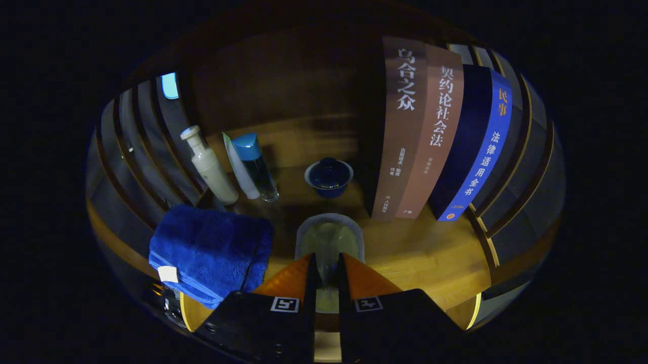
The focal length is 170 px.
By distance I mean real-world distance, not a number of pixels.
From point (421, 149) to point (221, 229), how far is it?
0.246 meters

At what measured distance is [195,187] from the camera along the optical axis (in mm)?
269

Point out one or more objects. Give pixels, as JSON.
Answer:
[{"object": "glass cup", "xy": [329, 240]}]

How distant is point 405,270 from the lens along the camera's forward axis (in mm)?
169

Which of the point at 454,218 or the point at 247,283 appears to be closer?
the point at 247,283

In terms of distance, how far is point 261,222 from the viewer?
197 millimetres

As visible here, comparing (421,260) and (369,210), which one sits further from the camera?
(369,210)

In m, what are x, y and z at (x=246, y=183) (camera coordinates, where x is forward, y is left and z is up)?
(0.265, 0.142, 0.010)

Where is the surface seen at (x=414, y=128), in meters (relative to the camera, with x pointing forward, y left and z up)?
(0.122, -0.076, 0.061)

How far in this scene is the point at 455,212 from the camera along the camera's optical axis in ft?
0.629

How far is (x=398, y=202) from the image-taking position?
19.8 cm

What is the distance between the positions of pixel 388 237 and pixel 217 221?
0.758 ft

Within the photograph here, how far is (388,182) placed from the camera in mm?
174

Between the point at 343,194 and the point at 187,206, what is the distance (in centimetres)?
26.5

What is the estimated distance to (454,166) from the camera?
0.544 ft

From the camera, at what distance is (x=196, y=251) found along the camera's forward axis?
0.143 metres

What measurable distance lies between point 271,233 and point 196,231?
0.366ft

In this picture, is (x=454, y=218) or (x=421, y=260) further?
(x=454, y=218)
